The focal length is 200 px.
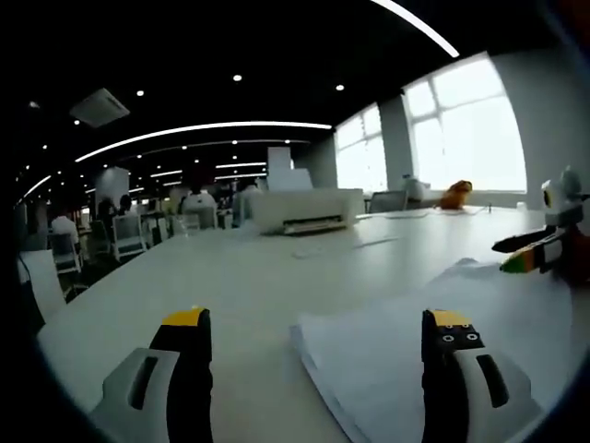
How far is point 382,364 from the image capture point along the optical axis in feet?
0.330

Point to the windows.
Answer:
(466,125)

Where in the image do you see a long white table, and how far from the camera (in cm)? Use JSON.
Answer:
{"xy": [277, 268], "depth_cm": 32.6}

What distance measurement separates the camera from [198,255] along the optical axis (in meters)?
0.420

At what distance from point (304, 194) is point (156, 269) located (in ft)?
1.709

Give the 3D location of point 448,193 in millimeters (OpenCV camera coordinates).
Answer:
(1133, -242, 1318)

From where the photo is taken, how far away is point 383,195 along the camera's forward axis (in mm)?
1804

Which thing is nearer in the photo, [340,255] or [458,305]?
[458,305]

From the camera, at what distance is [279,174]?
0.951 metres

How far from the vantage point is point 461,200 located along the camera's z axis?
1214 millimetres

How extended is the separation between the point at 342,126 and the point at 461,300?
4767mm

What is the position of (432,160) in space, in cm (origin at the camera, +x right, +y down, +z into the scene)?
(171.8, -88.7, 228.7)

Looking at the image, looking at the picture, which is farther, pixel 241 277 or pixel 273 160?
pixel 273 160

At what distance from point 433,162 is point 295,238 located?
2.619 meters

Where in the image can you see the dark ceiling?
[230, 55]

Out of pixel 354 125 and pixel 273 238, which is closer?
pixel 273 238

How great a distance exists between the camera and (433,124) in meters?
2.121

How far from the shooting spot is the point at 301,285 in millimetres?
249

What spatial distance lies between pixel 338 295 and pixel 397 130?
3262 mm

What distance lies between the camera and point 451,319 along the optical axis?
0.075m
